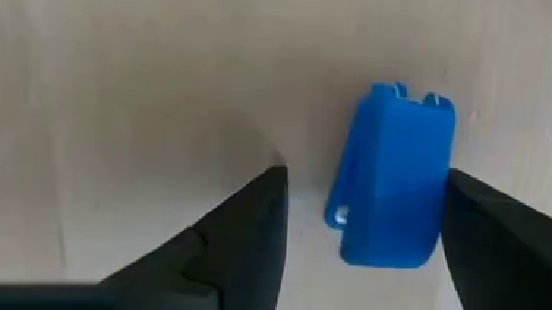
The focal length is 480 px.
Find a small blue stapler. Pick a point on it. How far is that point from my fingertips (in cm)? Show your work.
Where the fingertips would meet: pixel (370, 188), depth ≈ 10.9 cm
Small blue stapler: pixel (388, 190), depth ≈ 9.8 cm
Forward = object depth - fingertip depth = 9.8 - 10.9 = -1.1 cm
Right of the fingertips ≈ 0.3 cm
Down from the fingertips ≈ -0.1 cm
Distance = √(forward² + right² + down²) = √((-1.1)² + 0.3² + (-0.1)²) = 1.1 cm
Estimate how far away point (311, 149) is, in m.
0.108
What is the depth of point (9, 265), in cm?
9.8
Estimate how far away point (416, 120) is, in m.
0.098
